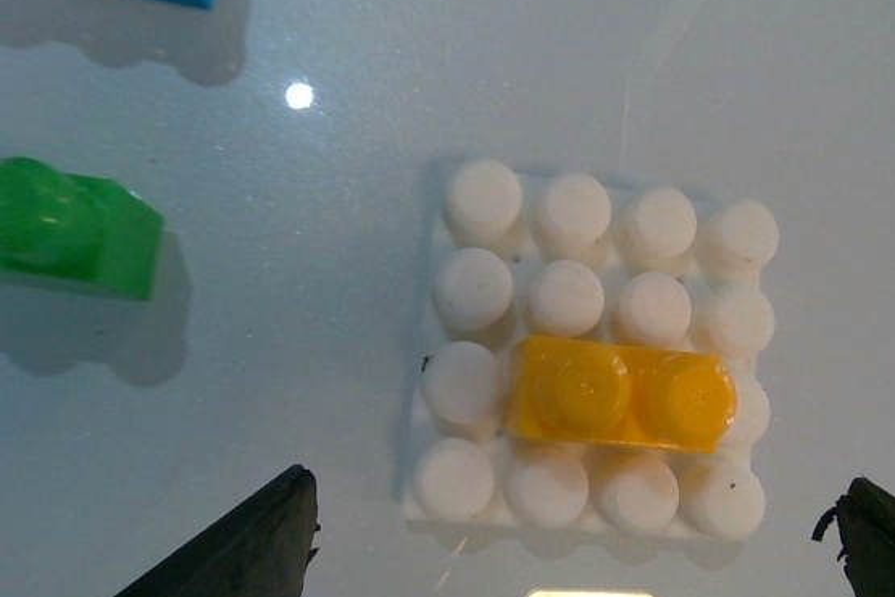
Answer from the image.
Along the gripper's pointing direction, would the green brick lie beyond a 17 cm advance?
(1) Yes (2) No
(2) No
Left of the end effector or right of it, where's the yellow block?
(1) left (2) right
(2) right
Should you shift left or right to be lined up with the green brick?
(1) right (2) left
(2) left
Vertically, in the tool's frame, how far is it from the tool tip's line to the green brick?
up by 1.3 cm
